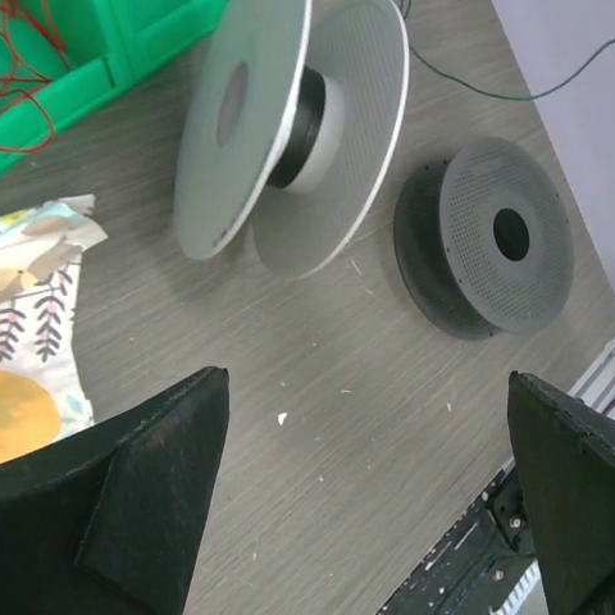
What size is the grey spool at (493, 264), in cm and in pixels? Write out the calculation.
Actual size ≈ 18.3 cm
Opposite edges: (444, 163), (527, 333)
Size in the image = √((527 − 444)² + (333 − 163)²) = 189 px
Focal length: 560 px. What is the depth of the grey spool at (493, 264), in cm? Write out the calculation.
Depth = focal length × actual size / size in the image = 560 × 18.3 / 189 = 54.2 cm
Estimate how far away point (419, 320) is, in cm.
55.2
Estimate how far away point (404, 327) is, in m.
0.539
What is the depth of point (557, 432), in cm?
10.7
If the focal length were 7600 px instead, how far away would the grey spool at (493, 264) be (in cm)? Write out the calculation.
Depth = focal length × actual size / size in the image = 7600 × 18.3 / 189 = 735.9 cm
